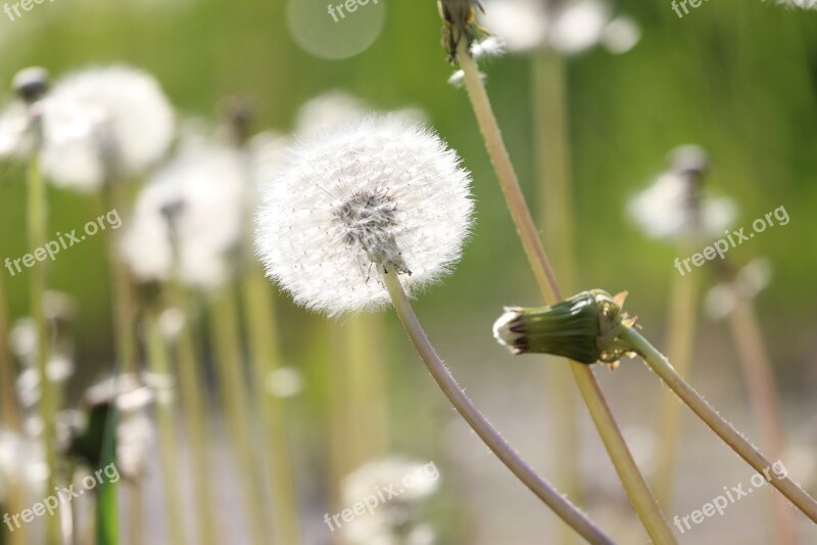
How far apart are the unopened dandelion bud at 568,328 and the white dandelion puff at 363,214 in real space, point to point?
6.2 cm or so.

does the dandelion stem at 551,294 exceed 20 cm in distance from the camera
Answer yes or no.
yes

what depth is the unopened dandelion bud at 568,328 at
About 28.2 cm.

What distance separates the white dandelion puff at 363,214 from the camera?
I'd estimate 32.3 cm.

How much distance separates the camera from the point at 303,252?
Roughly 32.5 cm from the viewpoint.

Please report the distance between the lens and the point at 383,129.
Roughly 32.7 cm from the viewpoint.

